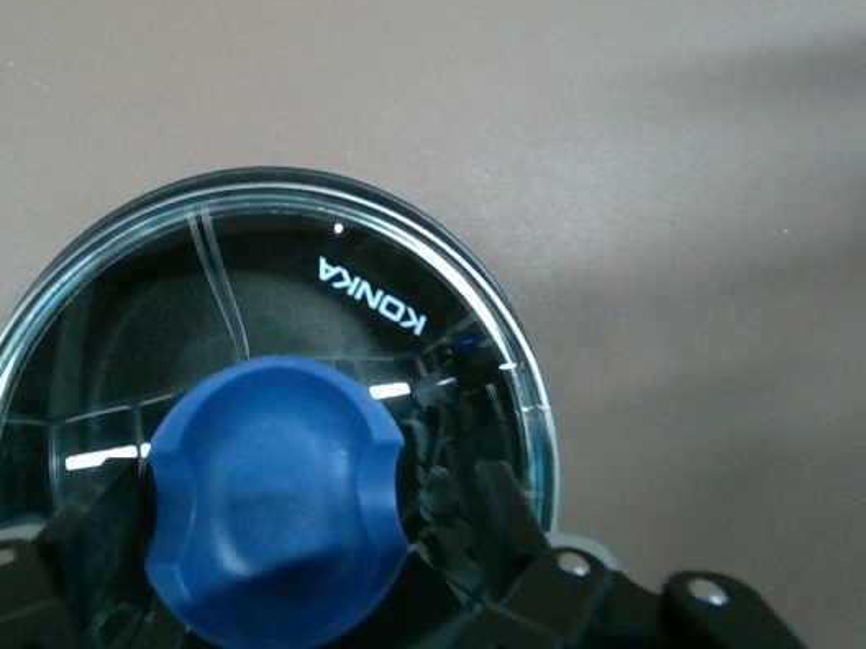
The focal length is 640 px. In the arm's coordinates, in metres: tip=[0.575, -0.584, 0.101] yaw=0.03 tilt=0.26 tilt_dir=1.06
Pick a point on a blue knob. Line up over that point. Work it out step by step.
Blue knob: at (276, 494)
Going straight down, the gripper lands at: (306, 502)
Offset right in the image ≈ -0.009 m
Offset up in the image ≈ 0.008 m
Image right, in the arm's axes = (cos(yaw), sin(yaw)) = (cos(0.03), sin(0.03)) = (1.000, 0.030)
Image up, in the arm's axes = (-sin(yaw), cos(yaw)) = (-0.030, 1.000)
Move = offset right × image right + offset up × image up = -0.009 × (1.000, 0.030) + 0.008 × (-0.030, 1.000) = (-0.009, 0.008) m
Goal = tip + move = (0.575, -0.584) + (-0.009, 0.008) = (0.566, -0.576) m
Length of the move = √((-0.009)² + 0.008²) = 0.012 m
Lined up before moving (within 0.02 m)? 0.012 < 0.02, so yes
